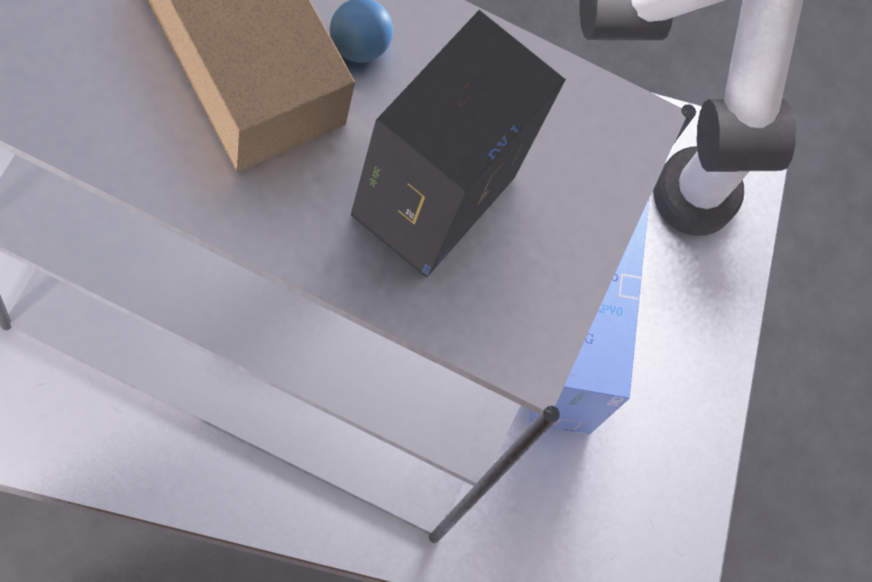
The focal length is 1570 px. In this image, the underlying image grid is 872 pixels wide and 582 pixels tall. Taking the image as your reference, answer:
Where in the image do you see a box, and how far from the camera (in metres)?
[453,142], 0.890 metres

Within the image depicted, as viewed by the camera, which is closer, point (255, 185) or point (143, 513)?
point (255, 185)

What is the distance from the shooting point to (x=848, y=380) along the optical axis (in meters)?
2.36

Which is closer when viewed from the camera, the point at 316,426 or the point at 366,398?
the point at 366,398

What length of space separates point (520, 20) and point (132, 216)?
4.225 ft

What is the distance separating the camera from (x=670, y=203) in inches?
63.93

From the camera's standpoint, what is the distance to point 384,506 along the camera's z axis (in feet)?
4.95

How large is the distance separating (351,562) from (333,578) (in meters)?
0.68

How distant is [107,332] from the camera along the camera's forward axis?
151.9cm

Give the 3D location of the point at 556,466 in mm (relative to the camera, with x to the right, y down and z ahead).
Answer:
(120, 175, 1557)

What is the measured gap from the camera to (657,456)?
1575mm

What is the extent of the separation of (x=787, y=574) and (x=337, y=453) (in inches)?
38.79

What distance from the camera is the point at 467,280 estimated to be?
40.75 inches

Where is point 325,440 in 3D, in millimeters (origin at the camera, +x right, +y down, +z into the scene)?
(-107, 145, 1518)

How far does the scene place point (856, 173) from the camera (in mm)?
2466

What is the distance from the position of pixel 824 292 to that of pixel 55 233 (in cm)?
144.2

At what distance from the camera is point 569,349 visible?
40.58 inches

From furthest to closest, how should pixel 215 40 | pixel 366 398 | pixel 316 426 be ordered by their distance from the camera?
pixel 316 426, pixel 366 398, pixel 215 40
